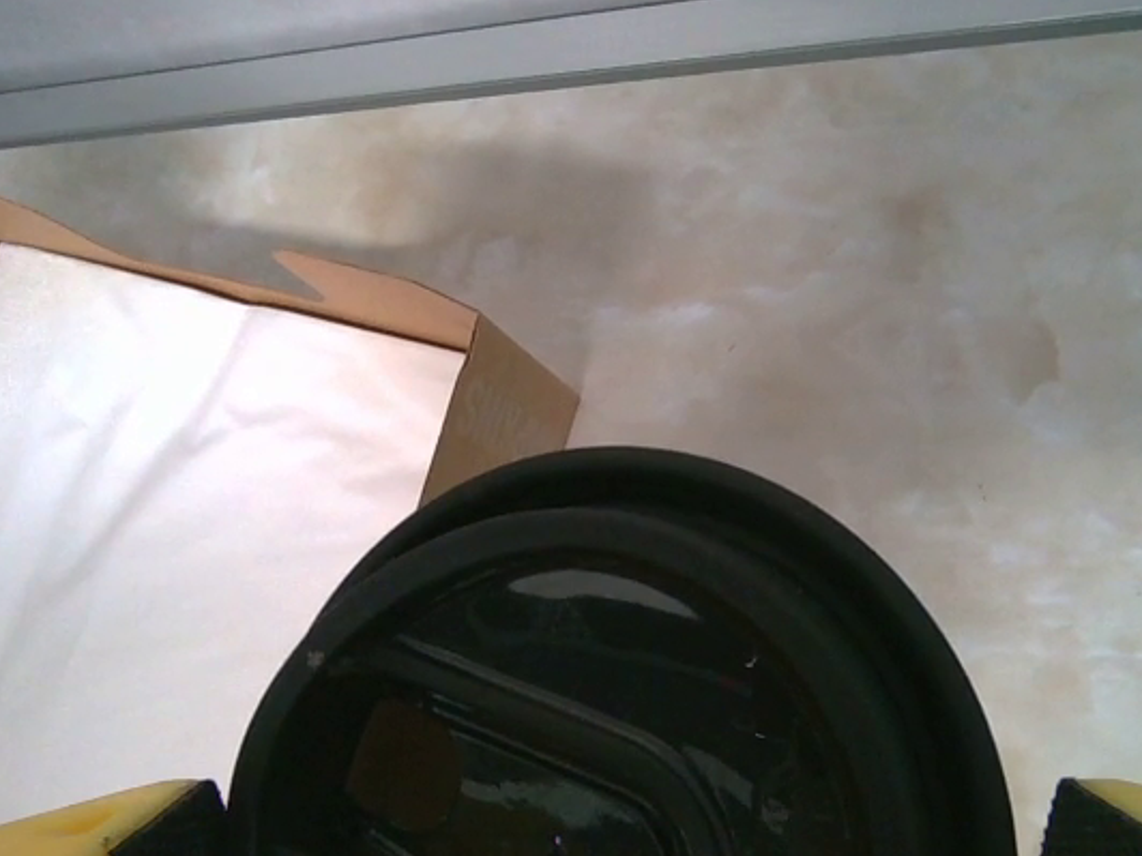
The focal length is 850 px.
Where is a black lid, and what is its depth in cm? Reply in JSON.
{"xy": [619, 741], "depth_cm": 8.2}
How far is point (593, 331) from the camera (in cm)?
22.7
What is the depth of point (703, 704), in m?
0.081
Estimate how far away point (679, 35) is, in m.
0.245
